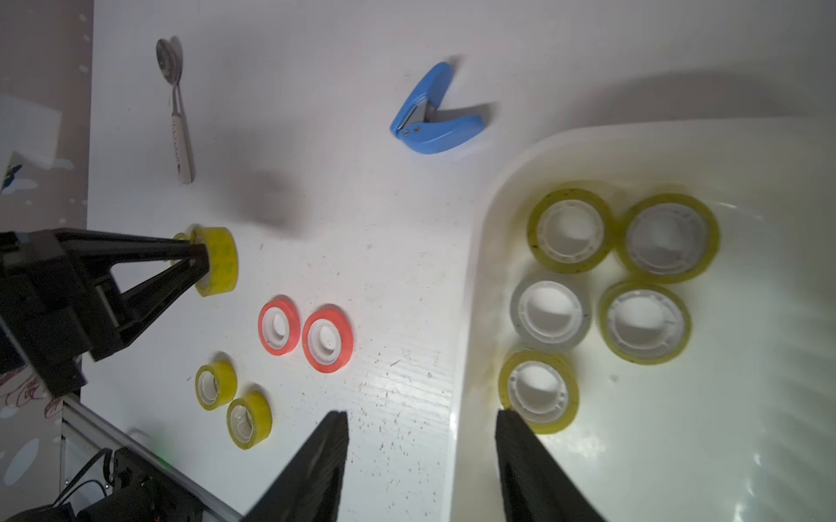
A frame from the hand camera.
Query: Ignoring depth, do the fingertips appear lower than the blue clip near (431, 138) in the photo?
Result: yes
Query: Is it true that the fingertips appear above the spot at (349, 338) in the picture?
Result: no
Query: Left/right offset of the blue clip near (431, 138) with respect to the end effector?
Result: right 0.8 cm
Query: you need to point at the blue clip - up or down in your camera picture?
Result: up
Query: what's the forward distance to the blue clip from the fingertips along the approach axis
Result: about 15.9 cm
